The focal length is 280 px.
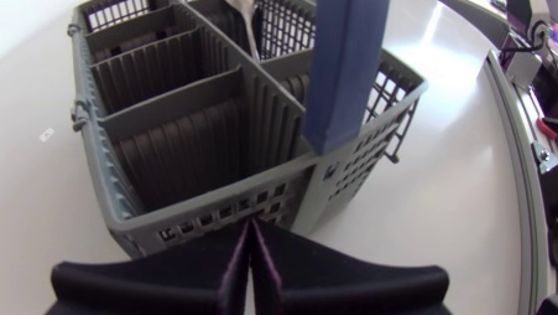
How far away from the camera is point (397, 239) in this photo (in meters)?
0.198

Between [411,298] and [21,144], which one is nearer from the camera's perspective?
[411,298]

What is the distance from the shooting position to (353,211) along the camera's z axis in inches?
8.31

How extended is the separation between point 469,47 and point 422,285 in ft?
2.091

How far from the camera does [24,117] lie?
0.243 meters

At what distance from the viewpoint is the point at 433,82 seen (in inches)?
13.69

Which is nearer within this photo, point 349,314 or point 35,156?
point 349,314

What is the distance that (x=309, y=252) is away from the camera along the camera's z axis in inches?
2.60

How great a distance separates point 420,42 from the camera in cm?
43.2

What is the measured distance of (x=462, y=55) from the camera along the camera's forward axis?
0.436 metres

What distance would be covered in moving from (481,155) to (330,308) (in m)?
0.325

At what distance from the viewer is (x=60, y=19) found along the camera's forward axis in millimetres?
442

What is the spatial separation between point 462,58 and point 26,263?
2.203 feet

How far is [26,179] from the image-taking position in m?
0.192

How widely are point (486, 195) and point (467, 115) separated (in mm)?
126

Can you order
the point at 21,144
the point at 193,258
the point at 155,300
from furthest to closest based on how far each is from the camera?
the point at 21,144
the point at 193,258
the point at 155,300

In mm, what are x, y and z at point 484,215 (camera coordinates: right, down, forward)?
(202, 57, 216)

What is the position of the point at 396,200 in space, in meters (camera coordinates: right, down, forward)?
(0.100, 0.036, 0.221)

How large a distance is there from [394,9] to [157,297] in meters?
0.672

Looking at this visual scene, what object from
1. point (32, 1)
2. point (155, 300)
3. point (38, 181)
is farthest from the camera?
point (32, 1)

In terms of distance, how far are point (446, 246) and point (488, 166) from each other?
5.26 inches

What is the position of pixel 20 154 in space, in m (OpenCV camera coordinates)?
(-0.279, -0.001, 0.208)

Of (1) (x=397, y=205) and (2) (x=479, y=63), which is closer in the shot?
(1) (x=397, y=205)
